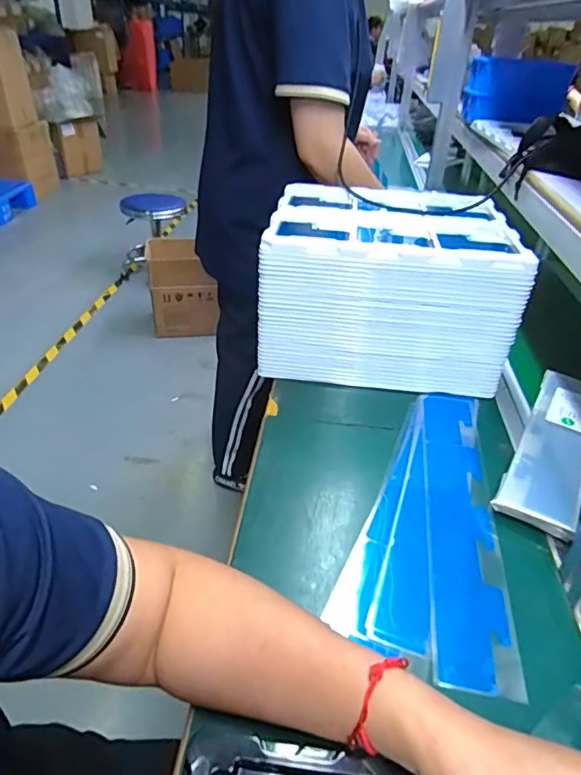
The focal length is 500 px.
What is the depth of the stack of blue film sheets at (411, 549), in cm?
52.2
